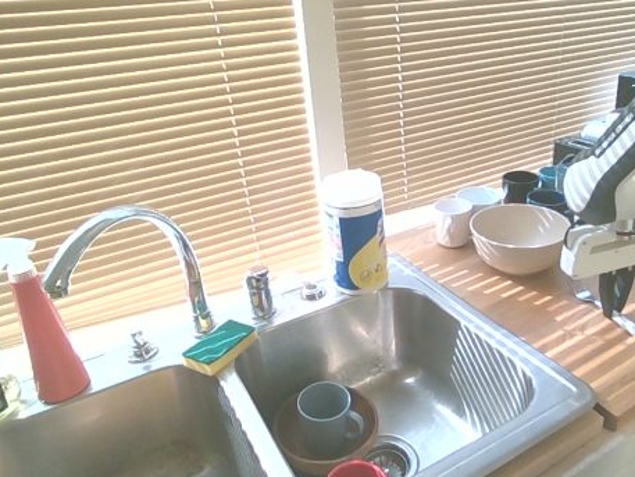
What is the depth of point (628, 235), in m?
0.824
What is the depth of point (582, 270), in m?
0.838
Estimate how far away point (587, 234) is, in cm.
81.8
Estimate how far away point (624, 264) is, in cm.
85.9
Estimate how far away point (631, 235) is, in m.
0.824
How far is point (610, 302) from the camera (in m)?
0.890
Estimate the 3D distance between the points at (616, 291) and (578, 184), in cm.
28.1
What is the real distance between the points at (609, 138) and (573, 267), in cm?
25.9
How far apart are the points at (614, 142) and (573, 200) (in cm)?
10.7
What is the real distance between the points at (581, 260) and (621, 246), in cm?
7.1
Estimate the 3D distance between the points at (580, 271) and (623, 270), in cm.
9.1
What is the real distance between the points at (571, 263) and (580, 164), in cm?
19.3
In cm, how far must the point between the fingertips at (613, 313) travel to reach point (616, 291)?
5.4
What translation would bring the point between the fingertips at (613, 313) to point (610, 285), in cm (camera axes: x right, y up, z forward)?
-2.1, 5.2, -4.0
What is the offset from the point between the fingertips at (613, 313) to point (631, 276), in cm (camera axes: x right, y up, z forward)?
1.5, 6.7, -3.5
